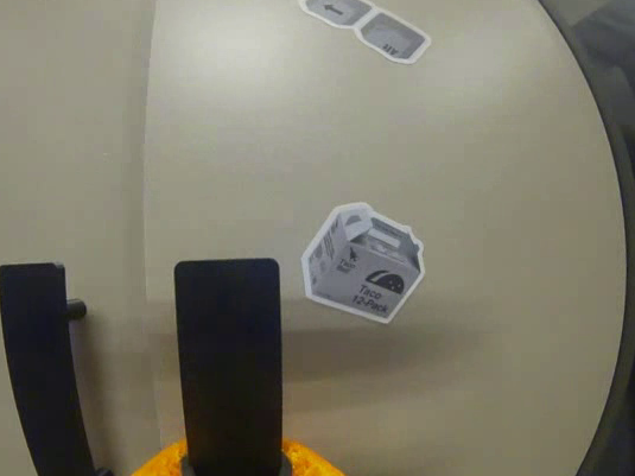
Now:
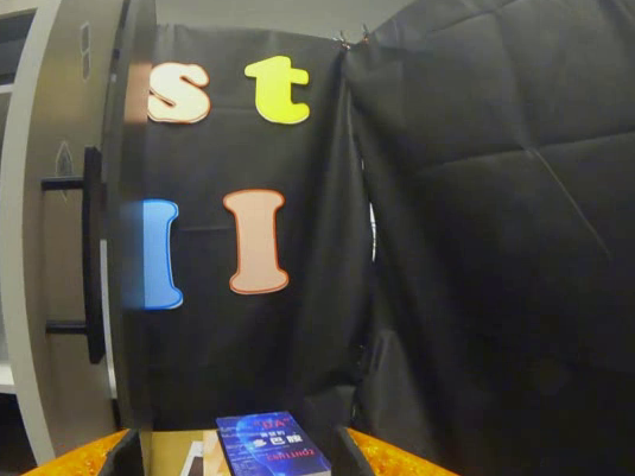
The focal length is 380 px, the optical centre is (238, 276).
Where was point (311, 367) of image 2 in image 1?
hidden
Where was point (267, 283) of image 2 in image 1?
hidden
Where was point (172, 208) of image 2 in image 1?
hidden
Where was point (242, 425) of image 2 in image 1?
out of view
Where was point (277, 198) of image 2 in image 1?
hidden
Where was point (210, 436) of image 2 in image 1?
out of view
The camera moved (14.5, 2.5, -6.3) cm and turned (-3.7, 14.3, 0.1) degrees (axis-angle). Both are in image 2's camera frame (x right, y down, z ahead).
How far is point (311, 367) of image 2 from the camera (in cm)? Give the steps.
Match in image 1: hidden, so can't triangulate
Depth by eye ≈ 41.4 cm
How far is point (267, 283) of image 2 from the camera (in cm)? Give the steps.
Match in image 1: hidden, so can't triangulate
Depth by eye ≈ 40.9 cm
